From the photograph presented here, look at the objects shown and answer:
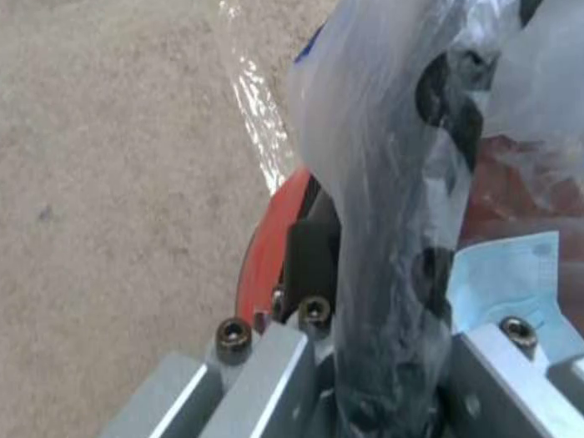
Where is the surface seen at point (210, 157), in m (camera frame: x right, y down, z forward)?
(-0.088, -0.051, 0.446)

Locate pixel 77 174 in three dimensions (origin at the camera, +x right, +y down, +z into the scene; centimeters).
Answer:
(-20.9, -3.3, 40.3)

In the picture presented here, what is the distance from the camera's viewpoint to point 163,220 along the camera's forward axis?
16.53 inches

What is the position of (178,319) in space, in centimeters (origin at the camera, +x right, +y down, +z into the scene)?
(-11.3, 7.4, 41.0)

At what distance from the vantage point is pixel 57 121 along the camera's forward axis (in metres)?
0.41

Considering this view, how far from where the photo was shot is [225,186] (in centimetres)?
44.6

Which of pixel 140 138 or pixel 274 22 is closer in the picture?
pixel 140 138

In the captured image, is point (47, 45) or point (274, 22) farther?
point (274, 22)

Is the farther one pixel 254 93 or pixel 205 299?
pixel 254 93

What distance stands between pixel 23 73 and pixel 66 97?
0.04 meters

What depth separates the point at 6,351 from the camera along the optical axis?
36.4cm

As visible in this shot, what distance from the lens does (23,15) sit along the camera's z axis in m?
0.41

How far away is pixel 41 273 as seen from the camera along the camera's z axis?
0.38 metres

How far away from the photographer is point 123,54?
1.429 ft

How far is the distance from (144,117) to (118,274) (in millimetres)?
125

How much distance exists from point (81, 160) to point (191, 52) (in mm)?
146

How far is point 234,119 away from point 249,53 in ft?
0.23

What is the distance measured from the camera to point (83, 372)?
378 millimetres

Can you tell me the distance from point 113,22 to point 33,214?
171mm

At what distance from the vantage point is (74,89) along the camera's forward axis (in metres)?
0.41

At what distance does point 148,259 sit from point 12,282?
0.12m
